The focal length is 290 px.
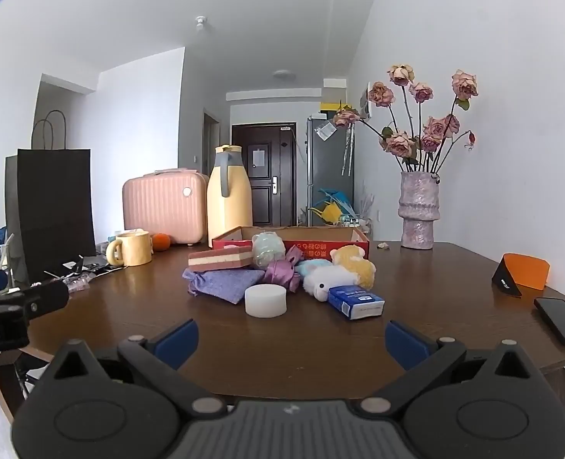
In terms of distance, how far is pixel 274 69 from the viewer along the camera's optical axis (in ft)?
12.117

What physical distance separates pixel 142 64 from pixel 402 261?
370.2 centimetres

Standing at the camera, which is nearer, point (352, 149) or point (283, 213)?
point (352, 149)

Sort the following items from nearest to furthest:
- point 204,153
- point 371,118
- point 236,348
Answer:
point 236,348 < point 371,118 < point 204,153

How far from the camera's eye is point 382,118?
6.466 ft

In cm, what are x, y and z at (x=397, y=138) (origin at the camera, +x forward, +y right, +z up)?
(67.9, 29.4, 24.0)

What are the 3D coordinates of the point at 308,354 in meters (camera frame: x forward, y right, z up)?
(0.289, 0.027, -0.135)

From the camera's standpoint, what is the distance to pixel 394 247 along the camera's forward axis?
0.853 m

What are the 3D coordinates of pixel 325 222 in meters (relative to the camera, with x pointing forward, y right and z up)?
(3.258, 0.489, 0.081)

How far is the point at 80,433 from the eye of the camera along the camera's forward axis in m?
0.035

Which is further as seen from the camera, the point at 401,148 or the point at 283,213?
the point at 283,213

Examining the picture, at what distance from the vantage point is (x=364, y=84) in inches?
98.34

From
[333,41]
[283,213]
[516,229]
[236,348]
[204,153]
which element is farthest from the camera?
[283,213]

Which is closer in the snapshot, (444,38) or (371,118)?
(444,38)

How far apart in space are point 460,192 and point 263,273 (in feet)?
2.650

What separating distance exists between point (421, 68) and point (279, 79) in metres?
3.440

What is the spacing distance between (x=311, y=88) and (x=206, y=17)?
258.7 centimetres

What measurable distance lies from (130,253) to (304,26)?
2918 millimetres

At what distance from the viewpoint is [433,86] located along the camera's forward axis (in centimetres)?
101.9

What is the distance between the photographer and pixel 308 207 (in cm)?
356.8

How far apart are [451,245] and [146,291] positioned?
3.044ft

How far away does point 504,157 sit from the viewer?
60.0cm

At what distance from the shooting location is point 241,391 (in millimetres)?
226
